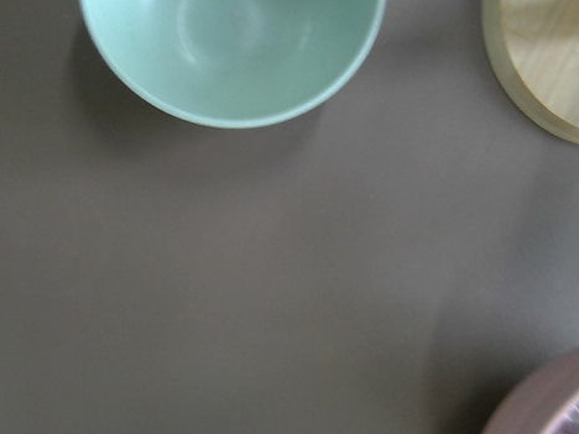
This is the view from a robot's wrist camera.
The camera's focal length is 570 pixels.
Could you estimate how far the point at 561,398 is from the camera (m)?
It's roughly 0.227 meters from the lens.
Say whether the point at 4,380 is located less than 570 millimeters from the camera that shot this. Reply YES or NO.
YES.
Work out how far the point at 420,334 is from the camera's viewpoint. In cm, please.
Roughly 32.0 centimeters.
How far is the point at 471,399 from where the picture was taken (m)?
Around 0.323 meters.
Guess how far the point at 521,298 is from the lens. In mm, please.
The depth is 329 millimeters.
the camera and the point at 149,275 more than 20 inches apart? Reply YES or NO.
NO.
